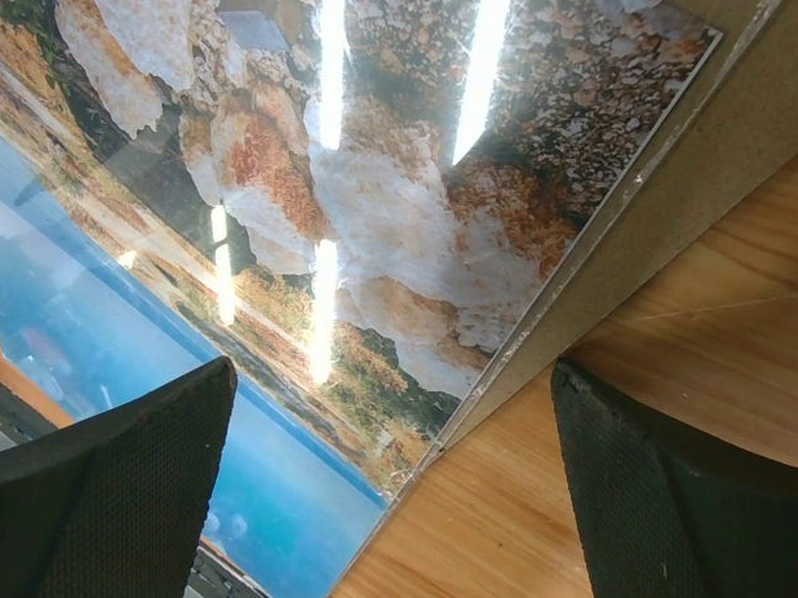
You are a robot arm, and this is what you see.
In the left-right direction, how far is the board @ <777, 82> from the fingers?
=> Right 6.6 cm
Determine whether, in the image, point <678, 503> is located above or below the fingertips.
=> Below
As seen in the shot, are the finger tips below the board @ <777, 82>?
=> Yes
